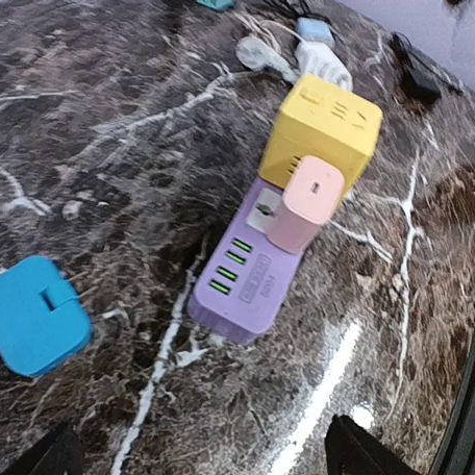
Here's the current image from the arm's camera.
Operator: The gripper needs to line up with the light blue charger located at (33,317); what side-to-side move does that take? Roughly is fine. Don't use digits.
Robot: Ninety-eight millimetres to the left.
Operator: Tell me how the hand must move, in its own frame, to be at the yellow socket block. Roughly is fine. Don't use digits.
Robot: Seventy millimetres to the right, seventy-nine millimetres up and one hundred forty millimetres forward.
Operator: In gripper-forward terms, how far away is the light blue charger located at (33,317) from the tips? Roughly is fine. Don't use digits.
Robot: Ninety-six millimetres.
